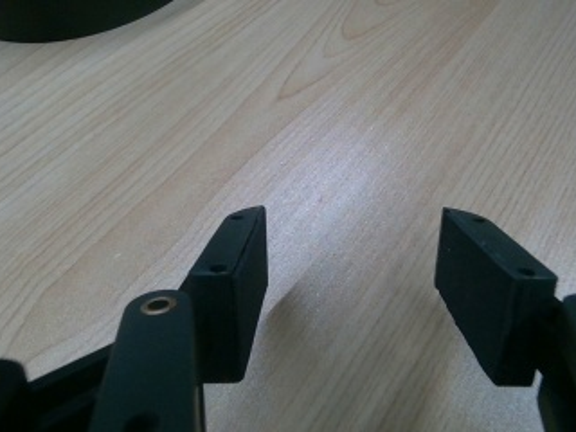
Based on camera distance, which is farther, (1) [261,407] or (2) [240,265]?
(1) [261,407]

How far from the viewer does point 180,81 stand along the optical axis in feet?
0.56

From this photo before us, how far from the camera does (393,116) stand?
0.480ft

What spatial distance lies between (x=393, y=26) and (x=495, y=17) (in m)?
0.05

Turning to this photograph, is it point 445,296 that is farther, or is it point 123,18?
point 123,18

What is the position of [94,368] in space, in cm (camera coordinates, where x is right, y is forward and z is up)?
(-3.2, 6.6, -2.5)

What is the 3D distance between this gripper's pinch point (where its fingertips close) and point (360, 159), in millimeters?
39

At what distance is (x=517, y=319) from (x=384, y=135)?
9.0 centimetres

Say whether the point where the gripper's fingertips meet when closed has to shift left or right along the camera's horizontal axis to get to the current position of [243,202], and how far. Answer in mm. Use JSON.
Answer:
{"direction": "left", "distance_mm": 32}

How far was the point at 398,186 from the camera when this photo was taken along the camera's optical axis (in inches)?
5.13

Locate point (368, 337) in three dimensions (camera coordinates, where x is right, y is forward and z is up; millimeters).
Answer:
(22, 107, -34)

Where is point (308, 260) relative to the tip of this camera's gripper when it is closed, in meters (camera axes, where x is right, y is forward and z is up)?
(-0.011, 0.009, -0.006)

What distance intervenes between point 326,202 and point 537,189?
0.07 m

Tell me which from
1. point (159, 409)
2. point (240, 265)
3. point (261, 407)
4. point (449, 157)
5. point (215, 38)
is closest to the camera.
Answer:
point (159, 409)

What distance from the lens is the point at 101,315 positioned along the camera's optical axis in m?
0.12

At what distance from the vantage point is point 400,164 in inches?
5.30

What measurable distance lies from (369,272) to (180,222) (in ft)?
0.21

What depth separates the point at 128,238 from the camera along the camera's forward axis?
13.3 cm

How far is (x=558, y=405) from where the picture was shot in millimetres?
60

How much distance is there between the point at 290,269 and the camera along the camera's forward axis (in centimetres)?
12.0

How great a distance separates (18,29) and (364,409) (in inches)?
8.75

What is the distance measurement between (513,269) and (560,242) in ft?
0.21

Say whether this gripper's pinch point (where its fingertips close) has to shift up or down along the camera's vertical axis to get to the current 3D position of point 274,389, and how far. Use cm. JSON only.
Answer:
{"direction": "down", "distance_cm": 3.8}

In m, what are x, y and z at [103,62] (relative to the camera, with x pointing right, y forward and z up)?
(-0.085, 0.185, 0.071)

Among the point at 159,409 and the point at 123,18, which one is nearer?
the point at 159,409

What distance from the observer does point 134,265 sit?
128 mm

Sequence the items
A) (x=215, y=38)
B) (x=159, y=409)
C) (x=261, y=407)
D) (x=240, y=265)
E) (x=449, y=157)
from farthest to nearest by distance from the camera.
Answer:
(x=215, y=38) > (x=449, y=157) > (x=261, y=407) > (x=240, y=265) > (x=159, y=409)
